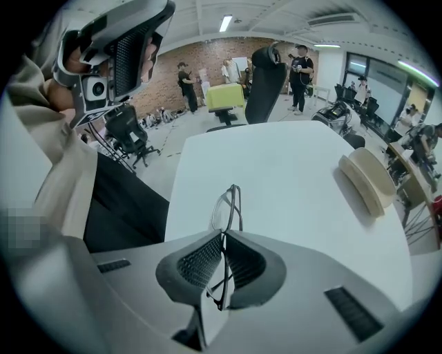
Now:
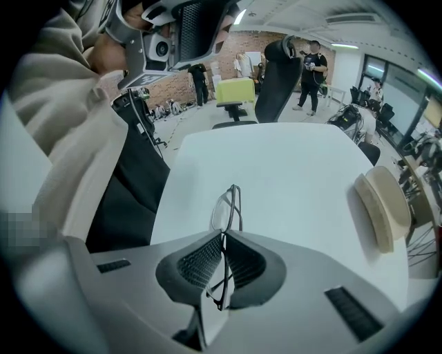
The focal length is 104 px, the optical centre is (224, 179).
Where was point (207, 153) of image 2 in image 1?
[208, 152]
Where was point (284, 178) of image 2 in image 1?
[277, 166]
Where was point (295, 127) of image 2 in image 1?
[283, 126]
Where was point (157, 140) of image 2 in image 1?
[150, 148]
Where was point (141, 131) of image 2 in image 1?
[134, 140]
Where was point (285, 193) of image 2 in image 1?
[279, 178]
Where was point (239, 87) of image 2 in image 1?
[228, 92]
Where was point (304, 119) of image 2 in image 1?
[292, 118]
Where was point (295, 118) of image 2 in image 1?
[284, 118]
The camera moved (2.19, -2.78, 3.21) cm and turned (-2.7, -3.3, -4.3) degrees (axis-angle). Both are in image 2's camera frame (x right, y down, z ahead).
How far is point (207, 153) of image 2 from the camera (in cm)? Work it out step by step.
Same point in image 1: (208, 152)
Lens distortion: small
With the camera's turn undone = (208, 152) rotated by (2.7, 3.3, 4.3) degrees = (216, 146)
Parallax in x = 216 − 207 = 9 px, too small to triangulate
Depth by eye ≈ 26.6 cm
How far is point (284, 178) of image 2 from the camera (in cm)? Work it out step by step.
Same point in image 1: (277, 166)
Lens distortion: too large to triangulate
Depth by eye ≈ 19.0 cm
